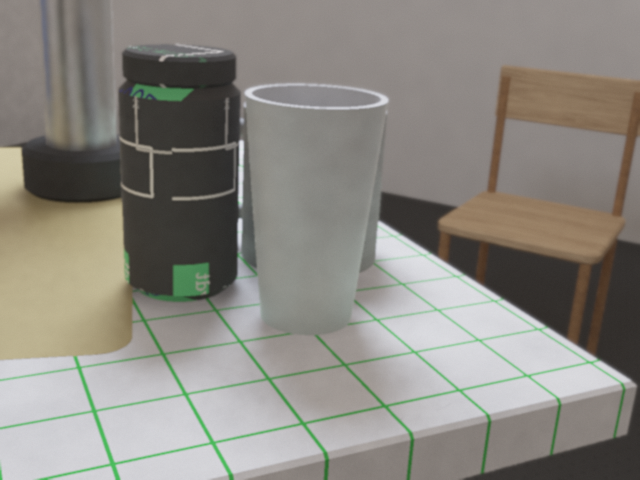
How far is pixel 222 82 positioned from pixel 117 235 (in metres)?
0.165

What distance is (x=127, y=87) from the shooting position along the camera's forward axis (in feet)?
1.272

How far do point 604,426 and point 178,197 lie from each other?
23.0 cm

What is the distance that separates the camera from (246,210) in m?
0.467

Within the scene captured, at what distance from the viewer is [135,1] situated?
456.5 centimetres

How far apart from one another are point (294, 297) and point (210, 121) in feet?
0.313

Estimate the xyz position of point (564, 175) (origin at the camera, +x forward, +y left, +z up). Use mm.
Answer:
(3592, -1117, 295)

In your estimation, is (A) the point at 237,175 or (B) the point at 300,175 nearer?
(B) the point at 300,175

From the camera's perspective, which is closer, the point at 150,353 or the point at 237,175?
the point at 150,353

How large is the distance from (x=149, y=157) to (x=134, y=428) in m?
0.140

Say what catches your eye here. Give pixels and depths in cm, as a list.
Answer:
- cup (311, 199): 35.8 cm

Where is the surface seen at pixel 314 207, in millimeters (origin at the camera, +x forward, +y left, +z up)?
(360, 3, 15)

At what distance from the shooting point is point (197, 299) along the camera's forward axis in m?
0.419

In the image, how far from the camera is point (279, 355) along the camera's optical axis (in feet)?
1.206

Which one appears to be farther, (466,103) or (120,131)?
(466,103)

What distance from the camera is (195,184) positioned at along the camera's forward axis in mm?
392

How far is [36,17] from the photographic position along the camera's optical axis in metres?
4.571

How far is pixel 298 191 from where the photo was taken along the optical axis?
1.173ft
